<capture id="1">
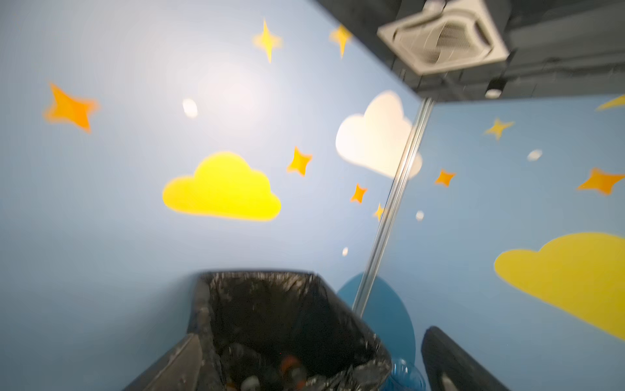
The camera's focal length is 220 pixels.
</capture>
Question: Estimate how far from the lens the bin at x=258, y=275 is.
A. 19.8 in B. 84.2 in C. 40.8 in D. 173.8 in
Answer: A

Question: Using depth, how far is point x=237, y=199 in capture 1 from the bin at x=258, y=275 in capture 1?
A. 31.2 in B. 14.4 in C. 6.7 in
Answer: C

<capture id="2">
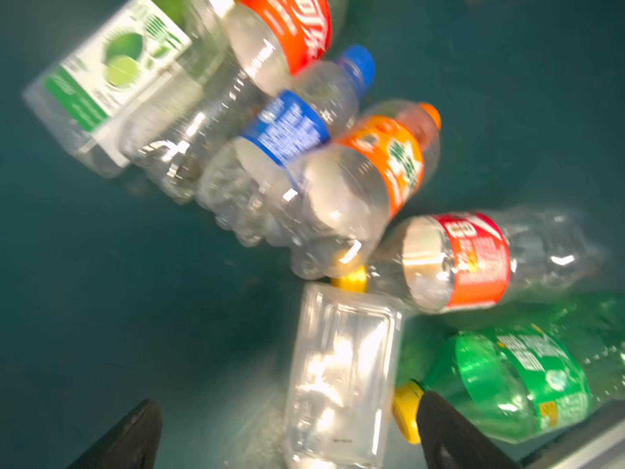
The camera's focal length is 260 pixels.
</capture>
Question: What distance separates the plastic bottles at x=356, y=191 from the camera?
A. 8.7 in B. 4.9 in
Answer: B

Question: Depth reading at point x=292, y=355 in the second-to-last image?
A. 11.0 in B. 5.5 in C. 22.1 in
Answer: C

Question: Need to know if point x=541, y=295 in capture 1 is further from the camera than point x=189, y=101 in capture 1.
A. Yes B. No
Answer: A

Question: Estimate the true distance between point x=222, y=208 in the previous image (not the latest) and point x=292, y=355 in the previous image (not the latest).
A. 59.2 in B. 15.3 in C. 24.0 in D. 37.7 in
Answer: B

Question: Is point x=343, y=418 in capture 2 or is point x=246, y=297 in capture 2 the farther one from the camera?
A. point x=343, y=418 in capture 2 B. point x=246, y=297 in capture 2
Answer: B

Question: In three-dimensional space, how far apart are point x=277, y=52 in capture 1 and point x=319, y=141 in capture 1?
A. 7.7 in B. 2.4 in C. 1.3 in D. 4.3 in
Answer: A

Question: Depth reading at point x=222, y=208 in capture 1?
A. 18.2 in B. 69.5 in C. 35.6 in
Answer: A

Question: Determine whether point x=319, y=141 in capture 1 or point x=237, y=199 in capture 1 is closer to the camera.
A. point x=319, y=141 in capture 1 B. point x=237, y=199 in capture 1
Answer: B

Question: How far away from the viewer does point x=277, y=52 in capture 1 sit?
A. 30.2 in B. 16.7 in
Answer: B

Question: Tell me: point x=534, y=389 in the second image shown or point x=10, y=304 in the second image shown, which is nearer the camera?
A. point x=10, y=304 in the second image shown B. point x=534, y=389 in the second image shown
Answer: B

